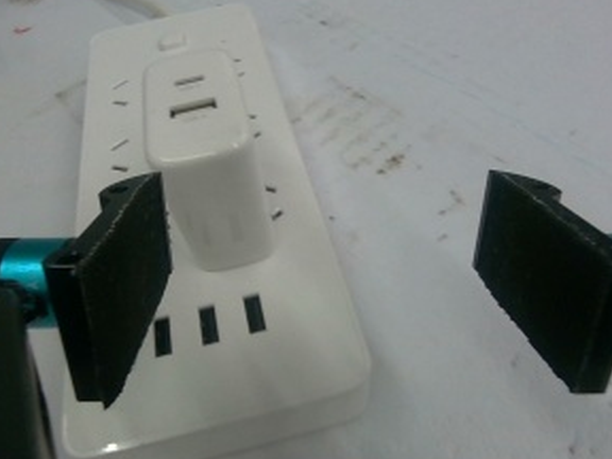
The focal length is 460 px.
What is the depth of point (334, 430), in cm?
14.4
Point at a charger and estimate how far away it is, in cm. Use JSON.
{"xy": [205, 173], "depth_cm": 11.8}
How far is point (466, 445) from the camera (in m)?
0.138
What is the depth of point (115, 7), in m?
0.324
